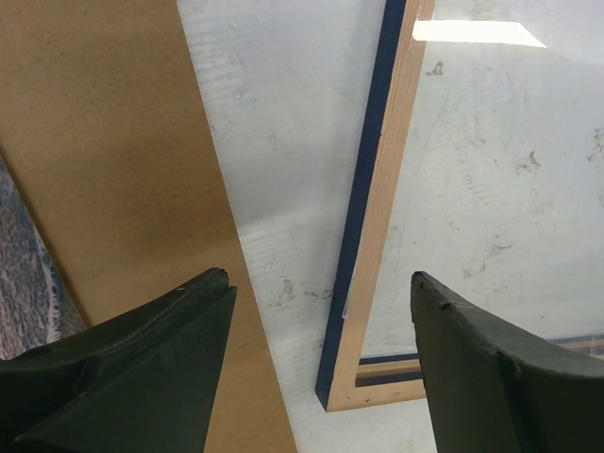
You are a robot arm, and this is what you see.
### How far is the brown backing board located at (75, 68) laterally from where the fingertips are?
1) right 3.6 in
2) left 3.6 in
2) left 3.6 in

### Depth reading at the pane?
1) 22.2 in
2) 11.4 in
2) 11.4 in

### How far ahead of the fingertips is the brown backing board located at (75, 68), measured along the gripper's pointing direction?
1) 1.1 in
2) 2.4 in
2) 2.4 in

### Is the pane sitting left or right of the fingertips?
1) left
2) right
2) right

